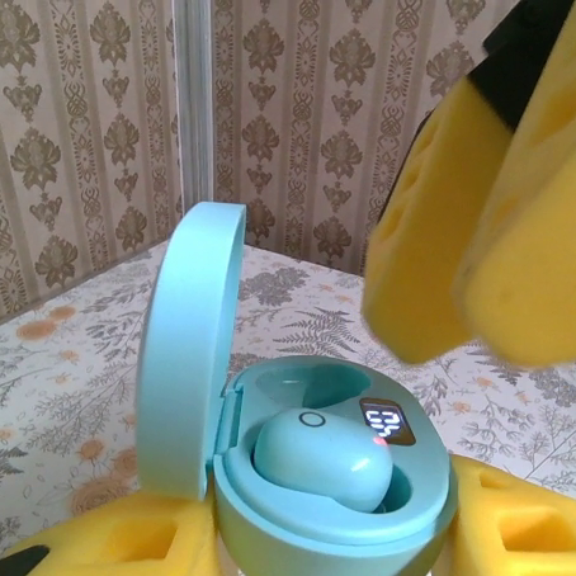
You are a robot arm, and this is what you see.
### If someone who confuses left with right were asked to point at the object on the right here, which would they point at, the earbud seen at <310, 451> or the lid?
The lid.

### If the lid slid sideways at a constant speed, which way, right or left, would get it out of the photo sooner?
Left.

